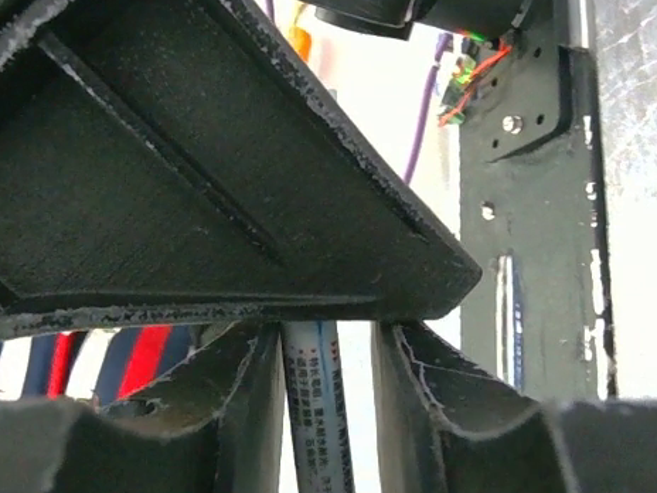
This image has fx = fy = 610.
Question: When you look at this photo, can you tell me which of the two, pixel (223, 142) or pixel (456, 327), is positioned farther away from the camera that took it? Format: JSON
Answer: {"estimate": "pixel (456, 327)"}

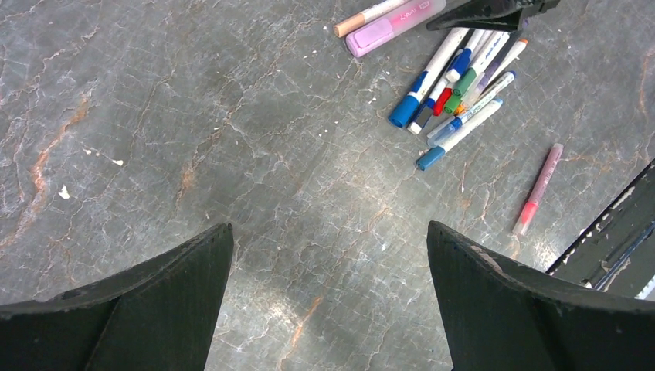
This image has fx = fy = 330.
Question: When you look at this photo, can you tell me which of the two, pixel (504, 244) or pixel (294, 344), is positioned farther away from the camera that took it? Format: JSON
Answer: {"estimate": "pixel (504, 244)"}

